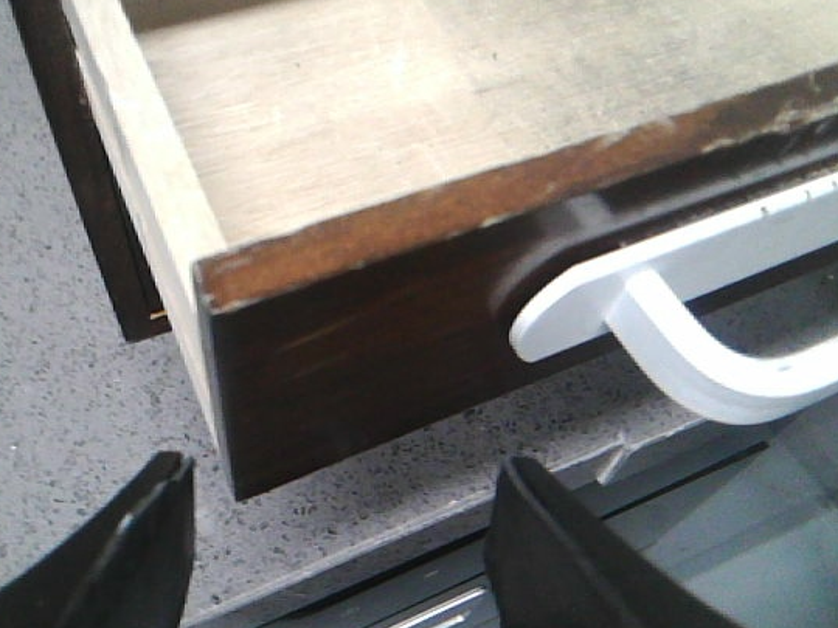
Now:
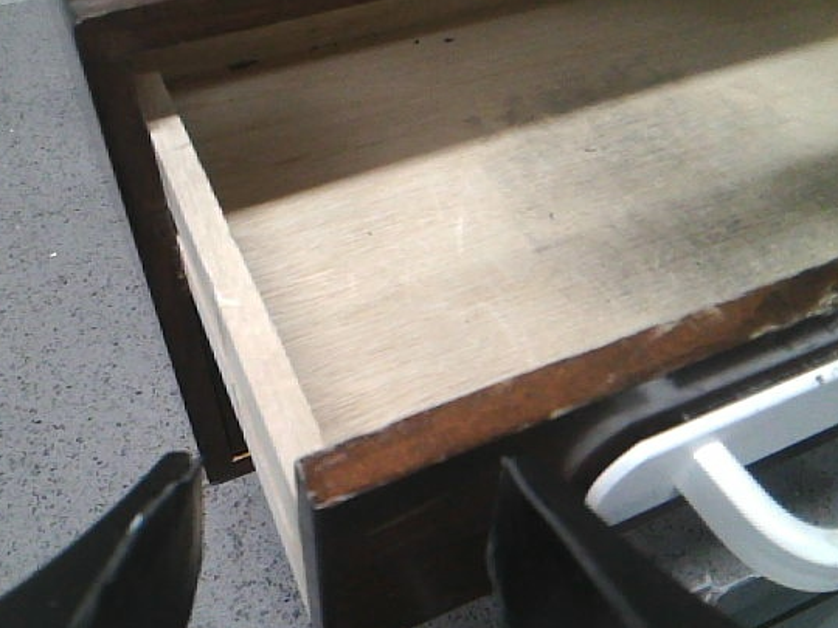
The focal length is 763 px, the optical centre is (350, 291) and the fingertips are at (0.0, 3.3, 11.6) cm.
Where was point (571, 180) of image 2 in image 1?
[519, 20]
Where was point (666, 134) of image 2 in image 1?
out of view
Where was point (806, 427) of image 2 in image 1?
[748, 263]
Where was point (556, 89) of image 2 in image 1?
out of view
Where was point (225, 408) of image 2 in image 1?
[138, 256]
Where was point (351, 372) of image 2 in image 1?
[272, 211]
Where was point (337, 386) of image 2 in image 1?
[256, 225]
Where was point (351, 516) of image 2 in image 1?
[255, 330]
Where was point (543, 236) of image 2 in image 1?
[485, 77]
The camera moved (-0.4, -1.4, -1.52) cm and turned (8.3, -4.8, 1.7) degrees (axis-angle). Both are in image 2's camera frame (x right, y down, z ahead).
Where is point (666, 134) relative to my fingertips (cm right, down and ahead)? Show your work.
In image 1: out of view, so can't triangulate
Depth by eye ≈ 29.7 cm
Right of the camera = (x - centre x) * depth / focal length = (666 - 350) * 29.7 / 763 = 12.3 cm
Down from the camera = (y - centre y) * depth / focal length = (134 - 291) * 29.7 / 763 = -6.1 cm
Offset = (right, down, depth) - fingertips = (12.3, -6.1, 29.7) - (0.0, 3.3, 11.6) = (12.3, -9.4, 18.1) cm
Between the fingers? no
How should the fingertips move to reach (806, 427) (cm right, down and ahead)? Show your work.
In image 1: (748, 263)
Lens distortion: small
With the camera's turn undone = (748, 263) rotated by (-8.3, 4.8, -1.7) degrees = (836, 362)
Disparity in y = 362 - 427 = -65 px
Pixels from centre = 362 - 291 = 71 px
Depth = (focal length * move down - pixels from centre * move ahead) / disparity = (763 * (-1.4) - 71 * (-1.52)) / (-65) = (-1068.2 - (-107.92)) / (-65) = -960.28 / (-65) = 14.8 cm
Right of the camera = (x - centre x) * depth / focal length = (806 - 350) * 14.8 / 763 = 8.8 cm
Down from the camera = (y - centre y) * depth / focal length = (427 - 291) * 14.8 / 763 = 2.6 cm
Offset = (right, down, depth) - fingertips = (8.8, 2.6, 14.8) - (0.0, 3.3, 11.6) = (8.8, -0.7, 3.2) cm
Between the fingers? no
